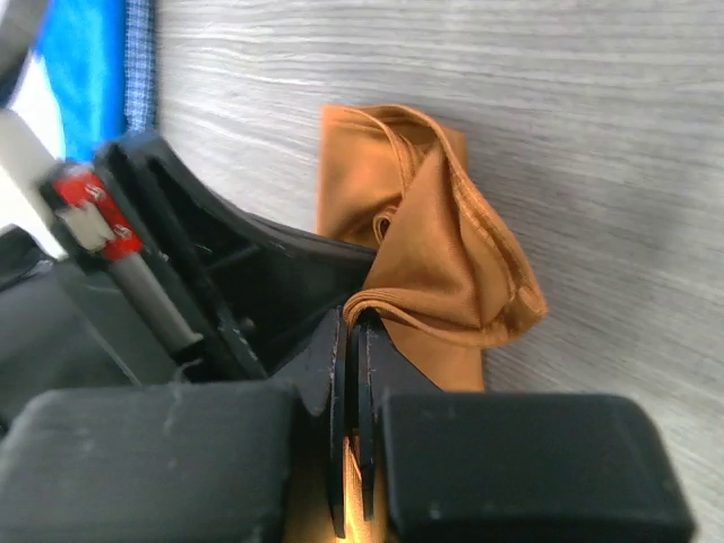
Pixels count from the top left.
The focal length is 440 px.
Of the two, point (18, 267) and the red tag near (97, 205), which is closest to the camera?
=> red tag near (97, 205)
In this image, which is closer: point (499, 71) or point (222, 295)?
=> point (222, 295)
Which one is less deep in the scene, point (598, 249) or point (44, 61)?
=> point (598, 249)
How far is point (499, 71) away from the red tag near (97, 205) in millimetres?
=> 136
